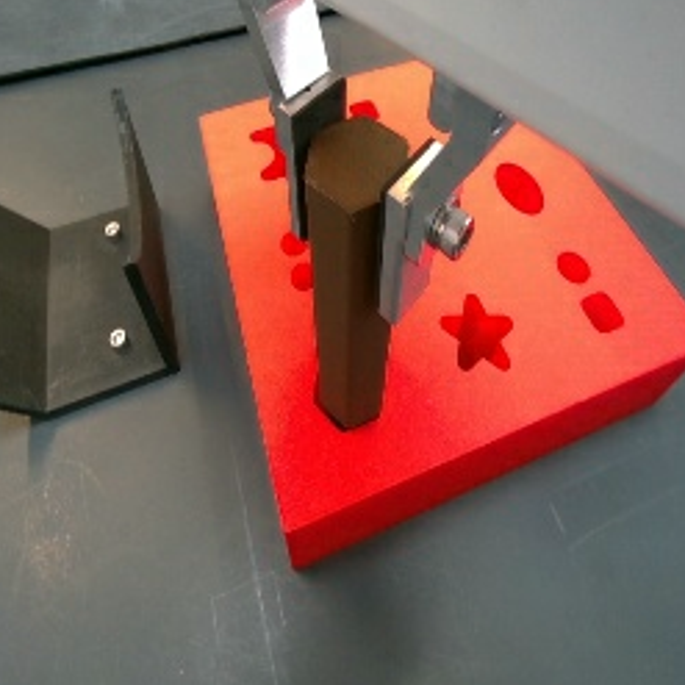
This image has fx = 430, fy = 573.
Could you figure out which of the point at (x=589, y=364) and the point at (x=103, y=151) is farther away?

the point at (x=103, y=151)

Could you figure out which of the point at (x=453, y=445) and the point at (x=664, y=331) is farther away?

the point at (x=664, y=331)

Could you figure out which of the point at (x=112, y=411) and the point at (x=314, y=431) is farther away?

the point at (x=112, y=411)

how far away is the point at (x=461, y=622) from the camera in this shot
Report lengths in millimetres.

208 millimetres

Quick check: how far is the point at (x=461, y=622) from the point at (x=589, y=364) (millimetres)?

113 millimetres

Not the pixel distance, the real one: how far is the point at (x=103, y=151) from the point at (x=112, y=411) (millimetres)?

192 millimetres

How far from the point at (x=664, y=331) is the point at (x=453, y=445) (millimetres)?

126 millimetres

